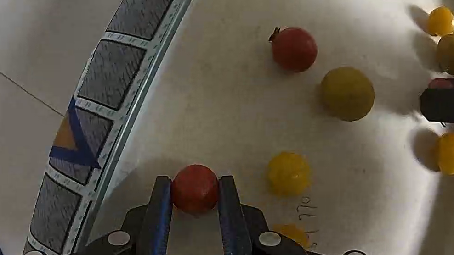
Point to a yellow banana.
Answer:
no yellow banana in this image
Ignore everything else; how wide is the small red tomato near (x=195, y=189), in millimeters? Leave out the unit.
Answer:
19
